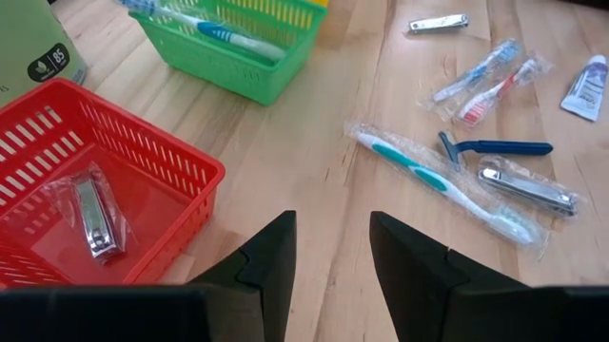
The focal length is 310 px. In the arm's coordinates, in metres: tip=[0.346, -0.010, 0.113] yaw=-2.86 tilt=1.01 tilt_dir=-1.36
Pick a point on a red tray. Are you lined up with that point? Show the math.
Red tray: at (68, 129)
Going straight down, the gripper lands at: (303, 311)
Gap right in the picture ~ -0.185 m
Gap up in the picture ~ 0.118 m
Picture right, in the arm's axes = (cos(yaw), sin(yaw)) = (cos(-2.86), sin(-2.86)) = (-0.961, -0.278)
Picture up, in the arm's axes = (-sin(yaw), cos(yaw)) = (0.278, -0.961)
Move = gap right * picture right + gap up * picture up = -0.185 * (-0.961, -0.278) + 0.118 * (0.278, -0.961) = (0.211, -0.062) m
Goal = tip + move = (0.346, -0.010) + (0.211, -0.062) = (0.557, -0.072) m
Distance to move = sqrt(0.211**2 + (-0.062)**2) = 0.220 m
Lined up (within 0.02 m)? 0.220 >= 0.02, so no
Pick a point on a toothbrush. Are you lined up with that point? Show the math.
Toothbrush: at (269, 51)
Going straight down, the gripper lands at: (303, 311)
Gap right in the picture ~ -0.041 m
Gap up in the picture ~ 0.239 m
Picture right, in the arm's axes = (cos(yaw), sin(yaw)) = (cos(-2.86), sin(-2.86)) = (-0.961, -0.278)
Picture up, in the arm's axes = (-sin(yaw), cos(yaw)) = (0.278, -0.961)
Move = gap right * picture right + gap up * picture up = -0.041 * (-0.961, -0.278) + 0.239 * (0.278, -0.961) = (0.106, -0.218) m
Goal = tip + move = (0.346, -0.010) + (0.106, -0.218) = (0.452, -0.228) m
Distance to move = sqrt(0.106**2 + (-0.218)**2) = 0.242 m
Lined up (within 0.02 m)? 0.242 >= 0.02, so no
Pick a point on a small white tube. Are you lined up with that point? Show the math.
Small white tube: at (582, 100)
Going straight down, the gripper lands at: (303, 311)
Gap right in the picture ~ 0.308 m
Gap up in the picture ~ 0.222 m
Picture right, in the arm's axes = (cos(yaw), sin(yaw)) = (cos(-2.86), sin(-2.86)) = (-0.961, -0.278)
Picture up, in the arm's axes = (-sin(yaw), cos(yaw)) = (0.278, -0.961)
Move = gap right * picture right + gap up * picture up = 0.308 * (-0.961, -0.278) + 0.222 * (0.278, -0.961) = (-0.234, -0.299) m
Goal = tip + move = (0.346, -0.010) + (-0.234, -0.299) = (0.112, -0.309) m
Distance to move = sqrt((-0.234)**2 + (-0.299)**2) = 0.380 m
Lined up (within 0.02 m)? 0.380 >= 0.02, so no
